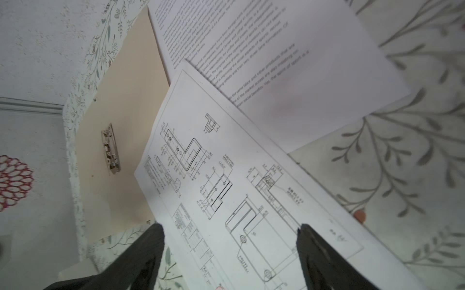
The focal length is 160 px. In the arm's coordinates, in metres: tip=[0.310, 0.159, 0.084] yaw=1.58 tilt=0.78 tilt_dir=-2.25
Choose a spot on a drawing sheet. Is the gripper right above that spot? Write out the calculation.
Drawing sheet: pixel (231, 196)
Spot straight below the gripper: (275, 198)
Offset right in the image ~ -0.049 m
Offset up in the image ~ -0.007 m
Image right, in the arm's axes = (cos(yaw), sin(yaw)) = (cos(1.58), sin(1.58)) = (-0.009, 1.000)
Image up, in the arm's axes = (-sin(yaw), cos(yaw)) = (-1.000, -0.009)
Move = offset right * image right + offset up * image up = -0.049 * (-0.009, 1.000) + (-0.007) * (-1.000, -0.009) = (0.007, -0.049) m
New position = tip + move = (0.310, 0.159) + (0.007, -0.049) = (0.317, 0.110) m
Distance to move = sqrt(0.007**2 + (-0.049)**2) = 0.049 m
Lined up (within 0.02 m)? 0.049 >= 0.02, so no
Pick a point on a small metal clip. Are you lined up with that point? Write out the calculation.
Small metal clip: pixel (110, 150)
Spot straight below the gripper: (275, 198)
Offset right in the image ~ -0.357 m
Offset up in the image ~ 0.032 m
Image right, in the arm's axes = (cos(yaw), sin(yaw)) = (cos(1.58), sin(1.58)) = (-0.009, 1.000)
Image up, in the arm's axes = (-sin(yaw), cos(yaw)) = (-1.000, -0.009)
Move = offset right * image right + offset up * image up = -0.357 * (-0.009, 1.000) + 0.032 * (-1.000, -0.009) = (-0.029, -0.357) m
New position = tip + move = (0.310, 0.159) + (-0.029, -0.357) = (0.281, -0.198) m
Distance to move = sqrt((-0.029)**2 + (-0.357)**2) = 0.358 m
Lined up (within 0.02 m)? 0.358 >= 0.02, so no
